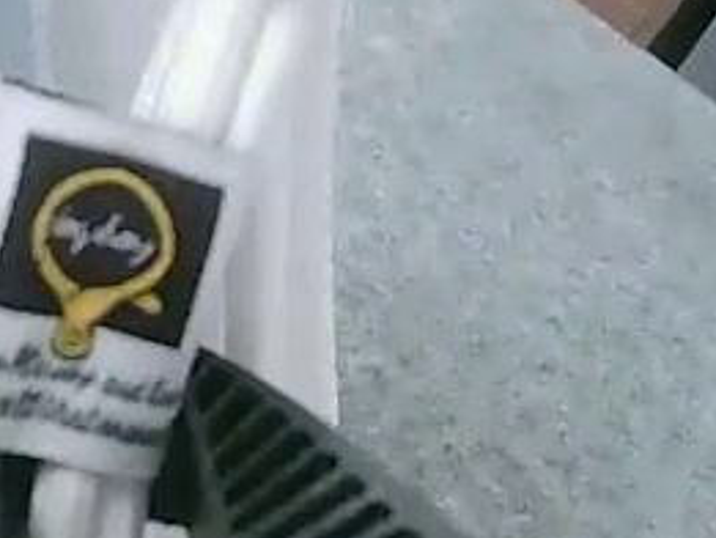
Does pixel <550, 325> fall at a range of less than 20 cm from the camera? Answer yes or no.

no

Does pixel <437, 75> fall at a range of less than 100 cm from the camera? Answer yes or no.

yes

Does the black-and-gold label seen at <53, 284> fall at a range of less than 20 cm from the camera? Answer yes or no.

yes

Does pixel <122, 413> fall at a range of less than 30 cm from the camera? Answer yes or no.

yes

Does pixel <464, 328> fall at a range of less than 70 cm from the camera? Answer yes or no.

yes

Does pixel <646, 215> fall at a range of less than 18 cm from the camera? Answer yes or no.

no

